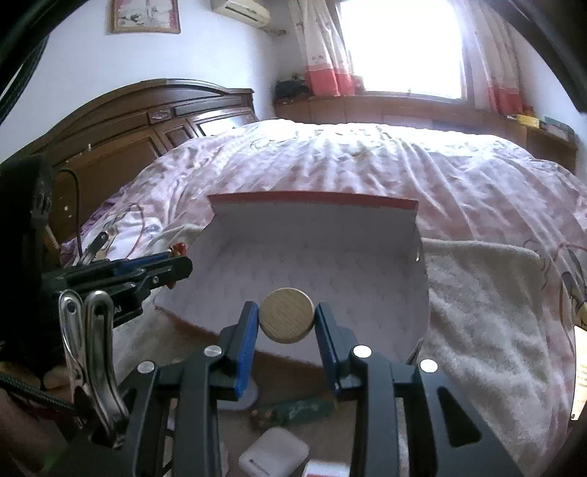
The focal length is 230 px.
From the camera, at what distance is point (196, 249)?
0.970 feet

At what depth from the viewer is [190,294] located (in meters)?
0.29

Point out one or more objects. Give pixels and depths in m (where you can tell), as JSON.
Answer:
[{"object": "white earbud case", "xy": [273, 457]}, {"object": "dark wooden headboard", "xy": [147, 121], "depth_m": 0.917}, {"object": "round wooden disc", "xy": [287, 320], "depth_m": 0.114}]

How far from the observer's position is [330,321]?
9.7cm

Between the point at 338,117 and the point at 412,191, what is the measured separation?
6.741 ft

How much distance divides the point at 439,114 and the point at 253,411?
8.078ft

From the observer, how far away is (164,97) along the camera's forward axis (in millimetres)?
960

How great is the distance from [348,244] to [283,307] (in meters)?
0.18

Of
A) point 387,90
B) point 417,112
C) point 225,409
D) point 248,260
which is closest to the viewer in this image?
point 225,409

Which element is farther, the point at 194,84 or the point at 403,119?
the point at 403,119

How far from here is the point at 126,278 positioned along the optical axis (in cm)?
11.4

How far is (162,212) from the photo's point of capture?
560mm

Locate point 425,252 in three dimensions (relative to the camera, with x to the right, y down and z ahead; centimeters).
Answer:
(18.6, 0.2, 25.3)

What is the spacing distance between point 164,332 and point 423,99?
2454mm

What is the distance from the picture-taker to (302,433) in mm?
147

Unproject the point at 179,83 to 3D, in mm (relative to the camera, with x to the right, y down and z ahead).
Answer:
(-641, -1030, 987)

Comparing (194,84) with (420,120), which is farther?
(420,120)

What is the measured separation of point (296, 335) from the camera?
0.357ft
